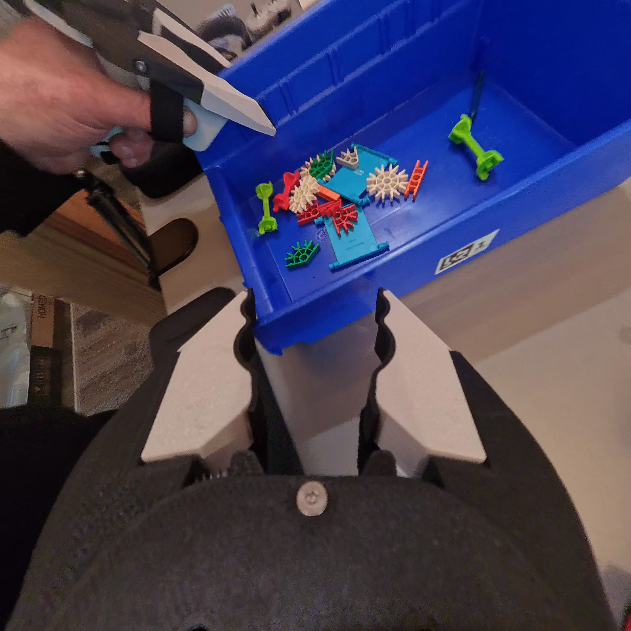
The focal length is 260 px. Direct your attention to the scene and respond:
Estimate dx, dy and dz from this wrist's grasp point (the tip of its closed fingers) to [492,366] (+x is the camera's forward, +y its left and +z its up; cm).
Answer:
(3.5, -12.5, -5.1)

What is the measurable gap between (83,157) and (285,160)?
175 mm

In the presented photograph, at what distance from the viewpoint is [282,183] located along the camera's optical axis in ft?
0.951

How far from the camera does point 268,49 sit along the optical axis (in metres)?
0.205

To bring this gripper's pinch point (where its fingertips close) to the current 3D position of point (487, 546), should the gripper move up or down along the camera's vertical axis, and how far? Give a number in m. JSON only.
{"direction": "down", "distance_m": 0.053}

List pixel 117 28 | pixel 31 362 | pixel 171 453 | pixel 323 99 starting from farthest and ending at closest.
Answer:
pixel 31 362 > pixel 323 99 > pixel 117 28 > pixel 171 453

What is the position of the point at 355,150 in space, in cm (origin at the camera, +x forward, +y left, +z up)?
(26.4, -4.0, 16.5)

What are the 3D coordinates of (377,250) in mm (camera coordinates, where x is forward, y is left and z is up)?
(228, -54, 56)

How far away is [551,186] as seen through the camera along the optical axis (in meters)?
0.139

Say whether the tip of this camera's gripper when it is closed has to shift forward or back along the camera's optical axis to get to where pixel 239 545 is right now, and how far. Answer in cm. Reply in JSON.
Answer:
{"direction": "back", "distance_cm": 10.9}

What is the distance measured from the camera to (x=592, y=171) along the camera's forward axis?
0.473 feet

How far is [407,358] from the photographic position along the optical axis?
8.7cm

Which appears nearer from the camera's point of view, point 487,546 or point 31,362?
point 487,546

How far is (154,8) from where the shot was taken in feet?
0.644

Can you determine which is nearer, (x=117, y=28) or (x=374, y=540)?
(x=374, y=540)

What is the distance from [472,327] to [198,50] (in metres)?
0.301

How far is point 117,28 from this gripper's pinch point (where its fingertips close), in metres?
0.198

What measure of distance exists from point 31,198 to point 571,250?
1.462 feet

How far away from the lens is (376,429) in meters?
0.073

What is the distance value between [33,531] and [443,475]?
0.288 meters

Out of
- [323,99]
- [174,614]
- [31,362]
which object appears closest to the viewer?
[174,614]

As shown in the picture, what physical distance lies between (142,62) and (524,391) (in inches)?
12.92

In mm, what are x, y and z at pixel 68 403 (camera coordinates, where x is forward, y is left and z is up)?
(1600, 1493, -531)

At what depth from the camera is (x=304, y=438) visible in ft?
0.690

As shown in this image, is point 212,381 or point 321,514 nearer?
point 321,514

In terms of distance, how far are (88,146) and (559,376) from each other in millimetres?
389

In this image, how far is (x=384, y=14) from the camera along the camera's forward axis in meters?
0.210
